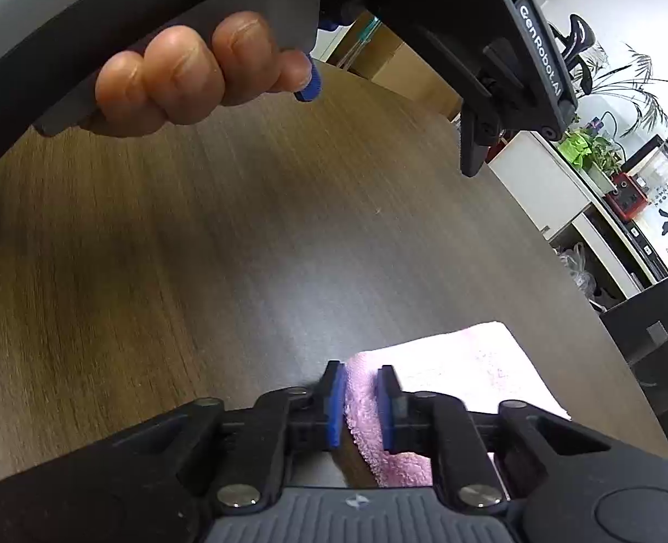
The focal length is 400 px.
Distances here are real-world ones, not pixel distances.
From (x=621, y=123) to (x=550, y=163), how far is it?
0.646 meters

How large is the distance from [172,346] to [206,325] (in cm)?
2.1

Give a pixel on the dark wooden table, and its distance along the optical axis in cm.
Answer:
[154, 273], 18.1 cm

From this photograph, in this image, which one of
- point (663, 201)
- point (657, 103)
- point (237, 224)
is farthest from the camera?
point (663, 201)

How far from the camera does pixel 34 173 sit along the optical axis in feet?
0.556

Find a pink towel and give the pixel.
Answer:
(450, 361)

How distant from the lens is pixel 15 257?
140 millimetres

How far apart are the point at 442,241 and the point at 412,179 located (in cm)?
9.3

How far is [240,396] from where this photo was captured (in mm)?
166

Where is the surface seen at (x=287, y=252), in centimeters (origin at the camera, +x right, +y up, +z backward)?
(-2.7, 1.1, -24.2)

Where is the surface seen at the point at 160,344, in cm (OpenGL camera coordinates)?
(-7.4, -3.1, -16.1)

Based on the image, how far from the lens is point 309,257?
0.250 metres

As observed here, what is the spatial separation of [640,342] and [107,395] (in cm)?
120.5

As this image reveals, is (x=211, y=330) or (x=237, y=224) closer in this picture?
(x=211, y=330)

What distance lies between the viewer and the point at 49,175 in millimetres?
175

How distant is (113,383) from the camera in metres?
0.138

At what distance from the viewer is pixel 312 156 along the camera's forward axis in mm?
334

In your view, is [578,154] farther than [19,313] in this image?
Yes

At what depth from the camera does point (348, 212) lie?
1.014 ft
